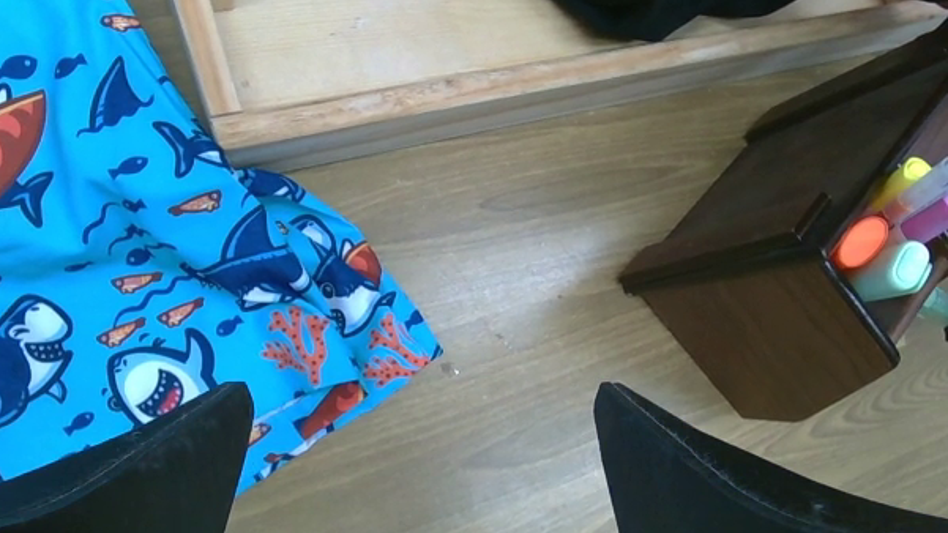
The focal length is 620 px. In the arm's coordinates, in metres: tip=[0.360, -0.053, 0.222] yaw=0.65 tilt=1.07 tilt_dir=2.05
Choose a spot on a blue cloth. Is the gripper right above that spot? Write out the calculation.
Blue cloth: at (81, 249)
Spot straight below the gripper: (326, 414)
Offset right in the image ≈ -0.119 m
Offset up in the image ≈ 0.074 m
Image right, in the arm's axes = (cos(yaw), sin(yaw)) = (cos(0.65), sin(0.65)) = (0.796, 0.605)
Image up, in the arm's axes = (-sin(yaw), cos(yaw)) = (-0.605, 0.796)
Move = offset right · image right + offset up · image up = -0.119 · (0.796, 0.605) + 0.074 · (-0.605, 0.796) = (-0.139, -0.013) m
Goal = tip + move = (0.360, -0.053) + (-0.139, -0.013) = (0.221, -0.066) m
Length of the move = √((-0.139)² + (-0.013)²) = 0.140 m
Lined up (within 0.02 m)? 0.140 ≥ 0.02, so no
